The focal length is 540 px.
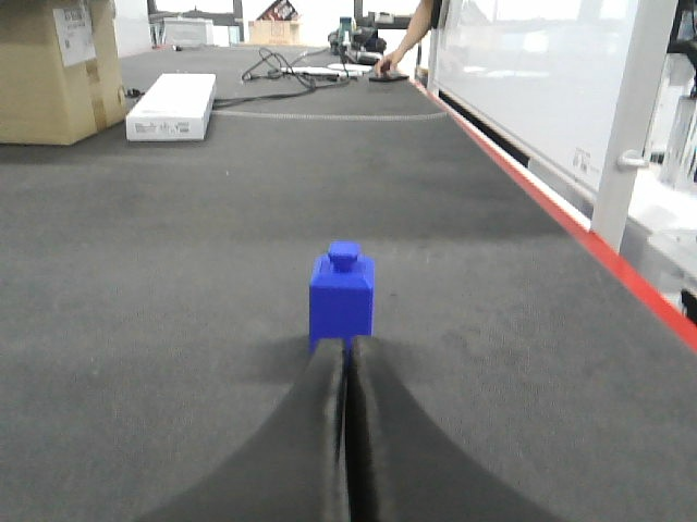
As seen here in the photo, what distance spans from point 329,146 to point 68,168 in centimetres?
45.5

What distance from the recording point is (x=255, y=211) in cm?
71.8

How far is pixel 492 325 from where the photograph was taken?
478 mm

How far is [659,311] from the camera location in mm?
508

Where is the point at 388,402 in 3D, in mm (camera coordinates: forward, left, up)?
(96, -7, -29)

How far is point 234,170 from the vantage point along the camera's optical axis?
2.894 feet

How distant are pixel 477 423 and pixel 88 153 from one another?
83.4cm

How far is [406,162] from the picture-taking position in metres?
0.958

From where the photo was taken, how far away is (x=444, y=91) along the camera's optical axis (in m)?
1.600

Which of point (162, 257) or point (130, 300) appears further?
point (162, 257)

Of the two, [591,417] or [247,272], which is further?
[247,272]

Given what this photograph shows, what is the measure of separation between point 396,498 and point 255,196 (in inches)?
28.54

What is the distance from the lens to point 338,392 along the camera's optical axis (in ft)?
0.331

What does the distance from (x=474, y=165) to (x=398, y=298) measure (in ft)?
1.640

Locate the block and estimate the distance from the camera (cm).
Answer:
(342, 295), 38.2 cm

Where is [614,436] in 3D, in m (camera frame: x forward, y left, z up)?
(0.363, -0.178, -0.130)

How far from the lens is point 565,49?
30.43 inches
